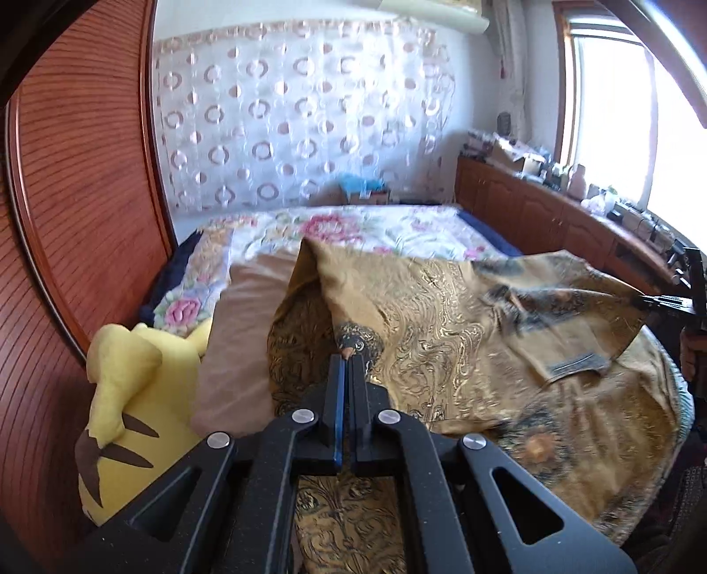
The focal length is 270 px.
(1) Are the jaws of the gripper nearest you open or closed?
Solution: Closed, or very nearly so.
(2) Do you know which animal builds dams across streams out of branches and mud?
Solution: Beavers build dams out of branches and mud.
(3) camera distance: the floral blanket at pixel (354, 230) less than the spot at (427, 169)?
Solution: Yes.
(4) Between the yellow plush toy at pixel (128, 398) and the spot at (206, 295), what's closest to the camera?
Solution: yellow plush toy at pixel (128, 398)
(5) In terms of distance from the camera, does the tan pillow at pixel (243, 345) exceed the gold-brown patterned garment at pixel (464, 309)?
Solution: No.
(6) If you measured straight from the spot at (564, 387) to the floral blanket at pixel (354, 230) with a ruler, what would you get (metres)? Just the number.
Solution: 0.971
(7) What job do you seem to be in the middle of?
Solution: I seem to be handling a garment on the bed, perhaps to fold it or spread it out.
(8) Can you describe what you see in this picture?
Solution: I see a bedroom with a floral-covered bed, a gold patterned garment held up by grippers, a yellow plush toy beside the bed, and a long wooden cabinet under a bright window.
